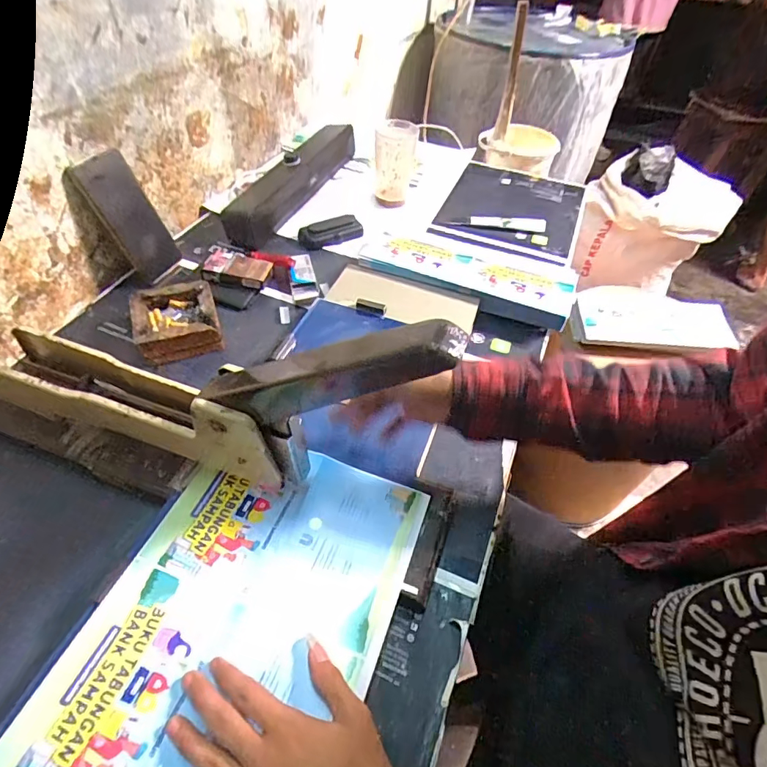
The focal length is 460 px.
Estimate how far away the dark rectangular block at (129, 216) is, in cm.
64.0
